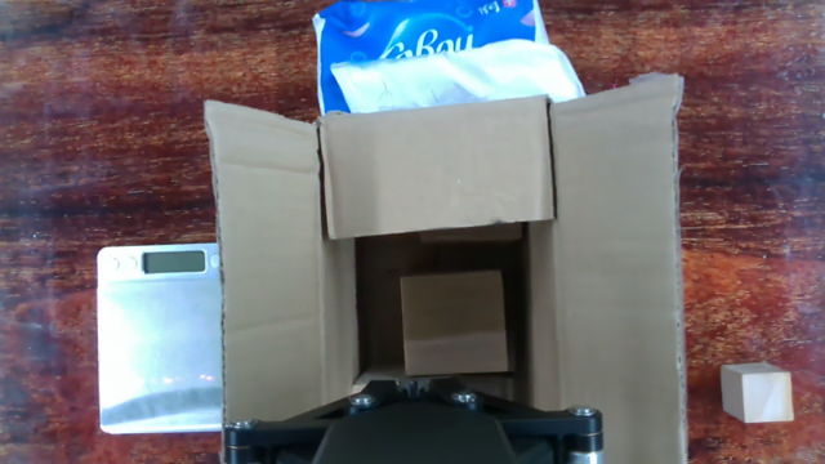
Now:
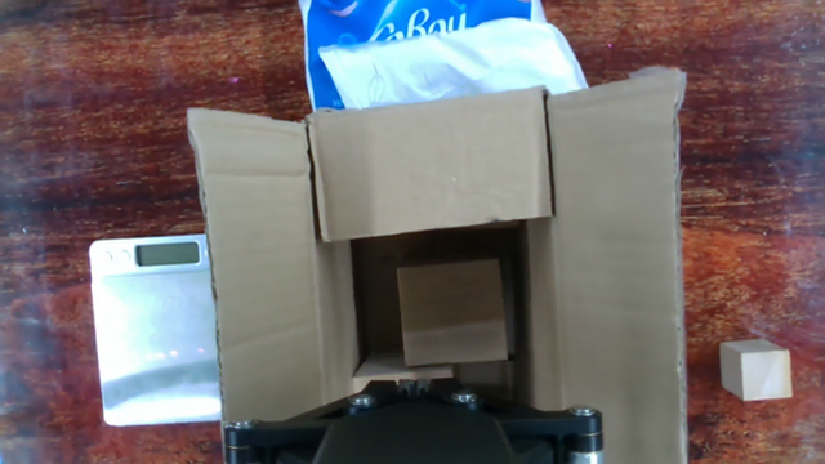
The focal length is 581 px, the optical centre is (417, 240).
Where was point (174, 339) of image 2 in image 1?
[177, 347]
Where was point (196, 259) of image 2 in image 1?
[202, 268]
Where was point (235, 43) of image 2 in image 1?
[250, 61]
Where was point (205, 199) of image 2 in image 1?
[218, 187]
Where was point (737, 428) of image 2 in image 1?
[739, 454]
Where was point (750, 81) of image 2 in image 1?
[748, 108]
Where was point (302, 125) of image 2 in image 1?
[313, 126]
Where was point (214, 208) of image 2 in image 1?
[226, 195]
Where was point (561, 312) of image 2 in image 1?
[562, 314]
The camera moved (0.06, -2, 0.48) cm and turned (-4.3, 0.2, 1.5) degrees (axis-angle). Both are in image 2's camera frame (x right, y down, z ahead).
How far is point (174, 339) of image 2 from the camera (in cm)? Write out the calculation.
In image 1: (177, 347)
Lens distortion: small
With the camera's turn undone = (177, 347) rotated by (4.3, -0.2, -1.5) degrees = (180, 309)
Shift in y = 309 − 339 = -30 px
Pixels from centre = 309 − 240 = 69 px
Depth = (focal length × move down − pixels from centre × move ahead) / shift = (581 × (-2) − 69 × 0.48) / (-30) = (-1162 − 33.12) / (-30) = -1195.12 / (-30) = 39.8 cm
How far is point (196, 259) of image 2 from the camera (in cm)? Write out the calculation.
In image 1: (202, 268)
Lens distortion: small
With the camera's turn undone = (202, 268) rotated by (4.3, -0.2, -1.5) degrees = (200, 230)
Shift in y = 230 − 259 = -29 px
Pixels from centre = 230 − 240 = -10 px
Depth = (focal length × move down − pixels from centre × move ahead) / shift = (581 × (-2) − (-10) × 0.48) / (-29) = (-1162 − (-4.8)) / (-29) = -1157.2 / (-29) = 39.9 cm
